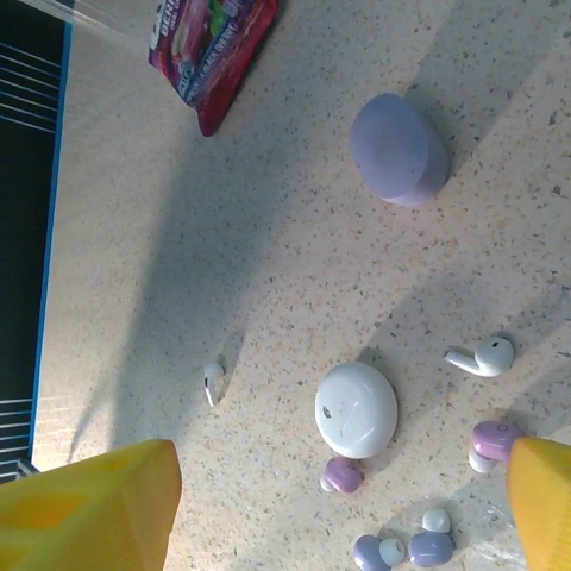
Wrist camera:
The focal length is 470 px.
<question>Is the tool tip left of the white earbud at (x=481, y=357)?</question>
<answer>Yes</answer>
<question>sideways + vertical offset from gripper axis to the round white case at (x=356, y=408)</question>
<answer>0.8 centimetres right; 8.4 centimetres down</answer>
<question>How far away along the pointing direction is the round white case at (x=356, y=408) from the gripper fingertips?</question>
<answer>About 11.5 centimetres</answer>
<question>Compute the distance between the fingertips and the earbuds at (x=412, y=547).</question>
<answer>About 15.3 centimetres</answer>
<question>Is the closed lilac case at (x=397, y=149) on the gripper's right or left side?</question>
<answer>Right</answer>
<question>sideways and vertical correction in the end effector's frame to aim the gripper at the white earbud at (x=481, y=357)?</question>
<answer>6.1 centimetres right; 4.2 centimetres down</answer>
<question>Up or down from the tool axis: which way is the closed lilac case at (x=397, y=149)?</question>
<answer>Up</answer>
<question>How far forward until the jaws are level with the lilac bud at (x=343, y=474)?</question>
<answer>About 11.1 centimetres</answer>
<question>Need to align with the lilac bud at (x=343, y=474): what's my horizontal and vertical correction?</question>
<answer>0.2 centimetres right; 12.6 centimetres down</answer>
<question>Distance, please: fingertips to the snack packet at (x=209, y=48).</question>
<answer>About 34.2 centimetres</answer>
